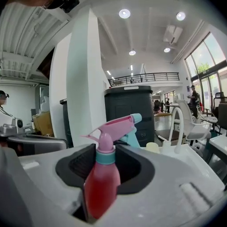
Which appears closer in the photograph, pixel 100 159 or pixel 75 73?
pixel 100 159

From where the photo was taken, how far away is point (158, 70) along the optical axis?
4651 mm

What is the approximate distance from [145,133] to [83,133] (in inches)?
23.48

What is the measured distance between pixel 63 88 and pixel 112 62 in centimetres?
544.6

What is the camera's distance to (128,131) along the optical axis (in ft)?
0.362

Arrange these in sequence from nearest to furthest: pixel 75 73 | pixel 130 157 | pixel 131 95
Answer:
pixel 130 157
pixel 75 73
pixel 131 95

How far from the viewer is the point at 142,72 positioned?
5.534 metres

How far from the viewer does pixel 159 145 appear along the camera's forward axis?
710 mm

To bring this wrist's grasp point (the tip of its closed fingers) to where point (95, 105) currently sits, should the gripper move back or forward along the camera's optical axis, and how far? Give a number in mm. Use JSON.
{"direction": "forward", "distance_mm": 328}

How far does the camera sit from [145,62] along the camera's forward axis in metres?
4.710

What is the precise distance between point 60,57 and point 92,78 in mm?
1431

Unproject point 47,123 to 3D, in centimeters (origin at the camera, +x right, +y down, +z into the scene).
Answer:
(-120.4, 19.5, 89.4)

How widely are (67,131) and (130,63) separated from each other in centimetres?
650.4

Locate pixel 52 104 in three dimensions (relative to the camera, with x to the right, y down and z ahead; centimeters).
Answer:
(-105.6, -16.7, 87.0)

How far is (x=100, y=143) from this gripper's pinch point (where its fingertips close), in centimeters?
0.6

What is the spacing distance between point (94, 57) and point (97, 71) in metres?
0.126

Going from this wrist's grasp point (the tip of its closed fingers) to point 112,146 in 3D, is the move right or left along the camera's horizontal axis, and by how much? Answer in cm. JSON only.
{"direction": "right", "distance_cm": 2.2}

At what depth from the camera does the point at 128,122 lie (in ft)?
0.367

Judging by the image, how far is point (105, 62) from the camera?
483.0 cm

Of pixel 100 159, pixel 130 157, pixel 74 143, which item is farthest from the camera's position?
pixel 74 143

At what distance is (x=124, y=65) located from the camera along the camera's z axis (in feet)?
16.829

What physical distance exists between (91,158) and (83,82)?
410mm

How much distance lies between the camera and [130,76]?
5.589 metres

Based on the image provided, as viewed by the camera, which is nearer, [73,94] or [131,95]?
[73,94]

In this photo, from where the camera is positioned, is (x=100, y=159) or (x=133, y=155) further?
(x=100, y=159)

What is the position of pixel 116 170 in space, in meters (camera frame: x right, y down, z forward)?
(0.008, 0.101, 0.099)

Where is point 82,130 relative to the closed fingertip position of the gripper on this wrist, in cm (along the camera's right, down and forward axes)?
(-18.0, 6.7, 30.2)
